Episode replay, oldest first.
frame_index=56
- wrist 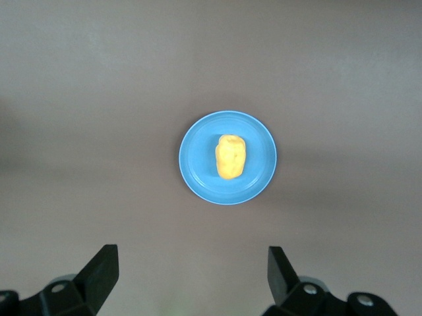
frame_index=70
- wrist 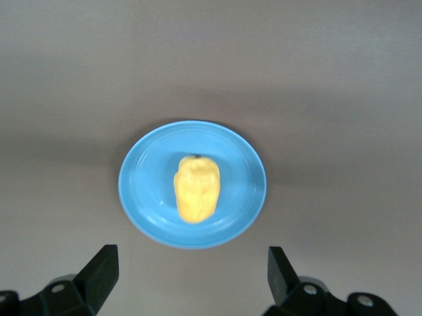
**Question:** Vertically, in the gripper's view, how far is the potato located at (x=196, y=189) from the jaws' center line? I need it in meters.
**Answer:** Up by 0.007 m.

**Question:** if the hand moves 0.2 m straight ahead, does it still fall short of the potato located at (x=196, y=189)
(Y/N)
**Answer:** N.

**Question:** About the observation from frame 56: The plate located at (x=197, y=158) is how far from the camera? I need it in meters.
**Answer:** 0.531 m.

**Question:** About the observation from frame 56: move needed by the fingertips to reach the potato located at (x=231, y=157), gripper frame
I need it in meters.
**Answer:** Right by 0.049 m, up by 0.026 m and forward by 0.322 m.

